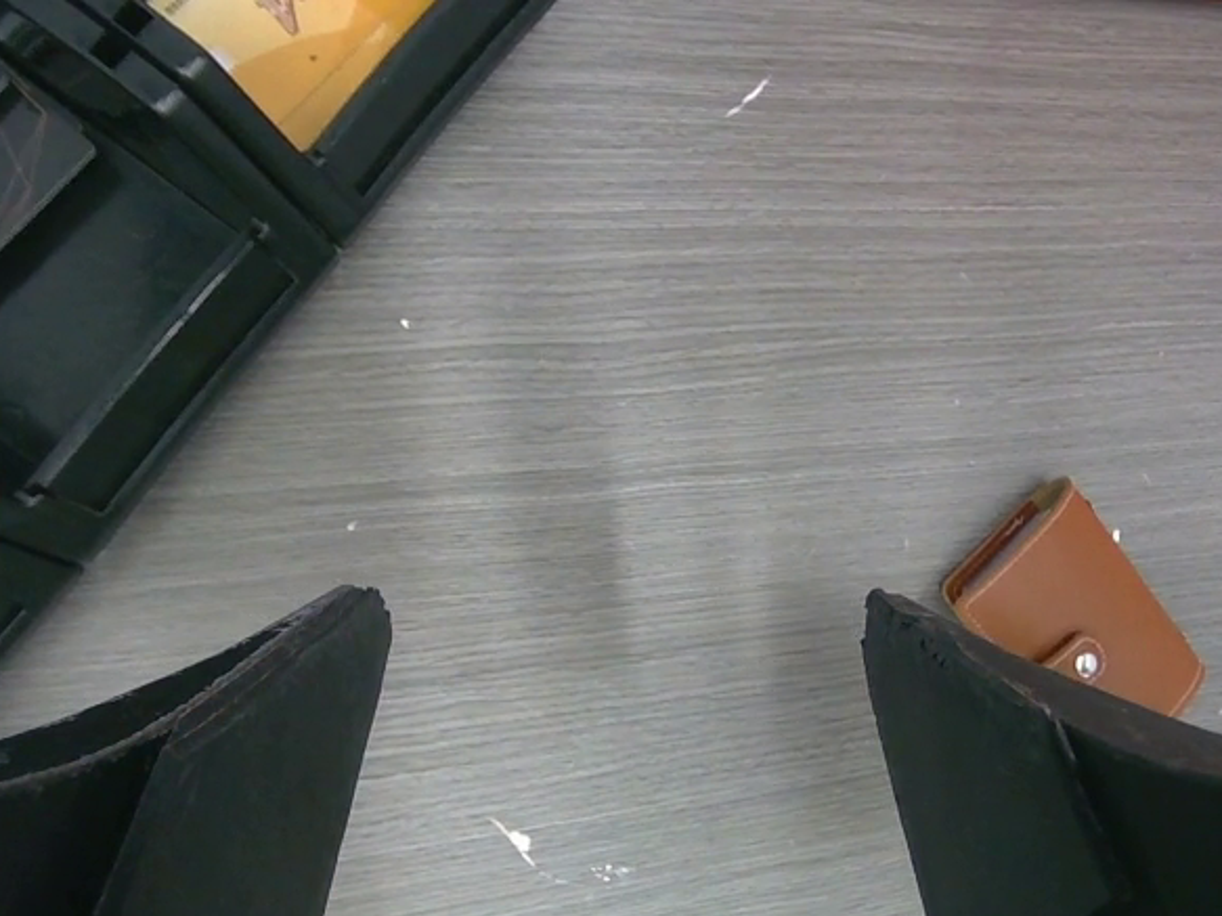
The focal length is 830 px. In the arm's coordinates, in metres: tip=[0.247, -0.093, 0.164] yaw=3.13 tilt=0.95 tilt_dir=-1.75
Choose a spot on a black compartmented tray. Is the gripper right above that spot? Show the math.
Black compartmented tray: pixel (451, 51)
Where the gripper would land: (532, 581)
Offset right in the image ≈ -0.031 m
Offset up in the image ≈ 0.167 m
Image right, in the arm's axes = (cos(yaw), sin(yaw)) = (cos(3.13), sin(3.13)) = (-1.000, 0.012)
Image up, in the arm's axes = (-sin(yaw), cos(yaw)) = (-0.012, -1.000)
Move = offset right × image right + offset up × image up = -0.031 × (-1.000, 0.012) + 0.167 × (-0.012, -1.000) = (0.029, -0.167) m
Goal = tip + move = (0.247, -0.093) + (0.029, -0.167) = (0.276, -0.260) m
Length of the move = √(0.029² + (-0.167)²) = 0.169 m
Lined up (within 0.02 m)? 0.169 ≥ 0.02, so no
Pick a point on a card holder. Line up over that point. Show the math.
Card holder: pixel (1046, 587)
Where the gripper would land: (532, 581)
Offset right in the image ≈ 0.198 m
Offset up in the image ≈ -0.005 m
Image right, in the arm's axes = (cos(yaw), sin(yaw)) = (cos(3.13), sin(3.13)) = (-1.000, 0.012)
Image up, in the arm's axes = (-sin(yaw), cos(yaw)) = (-0.012, -1.000)
Move = offset right × image right + offset up × image up = 0.198 × (-1.000, 0.012) + (-0.005) × (-0.012, -1.000) = (-0.198, 0.007) m
Goal = tip + move = (0.247, -0.093) + (-0.198, 0.007) = (0.049, -0.086) m
Length of the move = √((-0.198)² + 0.007²) = 0.198 m
Lined up before the move (within 0.02 m)? 0.198 ≥ 0.02, so no
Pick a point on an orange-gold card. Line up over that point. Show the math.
Orange-gold card: pixel (300, 57)
Where the gripper would land: (532, 581)
Offset right in the image ≈ -0.081 m
Offset up in the image ≈ 0.178 m
Image right, in the arm's axes = (cos(yaw), sin(yaw)) = (cos(3.13), sin(3.13)) = (-1.000, 0.012)
Image up, in the arm's axes = (-sin(yaw), cos(yaw)) = (-0.012, -1.000)
Move = offset right × image right + offset up × image up = -0.081 × (-1.000, 0.012) + 0.178 × (-0.012, -1.000) = (0.079, -0.179) m
Goal = tip + move = (0.247, -0.093) + (0.079, -0.179) = (0.326, -0.272) m
Length of the move = √(0.079² + (-0.179)²) = 0.196 m
Lined up before the move (within 0.02 m)? 0.196 ≥ 0.02, so no
